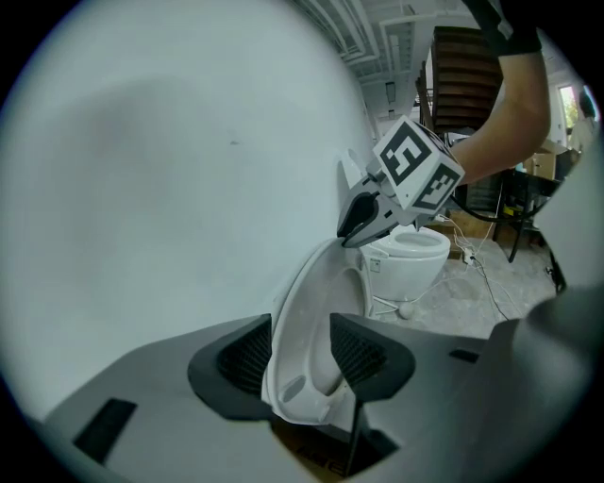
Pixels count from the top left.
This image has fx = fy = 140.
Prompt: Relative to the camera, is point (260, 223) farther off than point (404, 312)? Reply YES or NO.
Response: NO

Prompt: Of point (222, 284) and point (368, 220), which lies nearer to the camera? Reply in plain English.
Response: Point (368, 220), by the look of it.

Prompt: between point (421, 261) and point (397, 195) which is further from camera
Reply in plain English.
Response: Farther: point (421, 261)

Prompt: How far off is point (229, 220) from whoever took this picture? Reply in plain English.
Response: The depth is 0.304 m.

